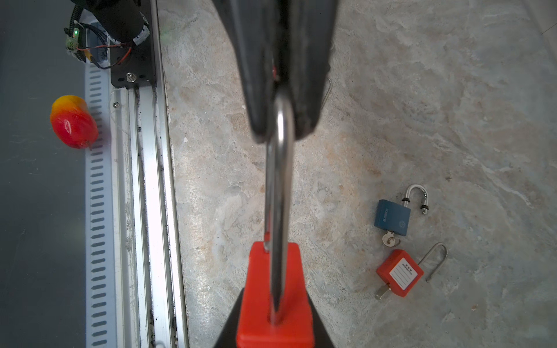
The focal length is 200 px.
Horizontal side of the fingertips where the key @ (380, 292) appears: right
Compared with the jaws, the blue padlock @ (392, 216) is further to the right in the image.
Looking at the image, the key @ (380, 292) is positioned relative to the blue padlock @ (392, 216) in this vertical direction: down.
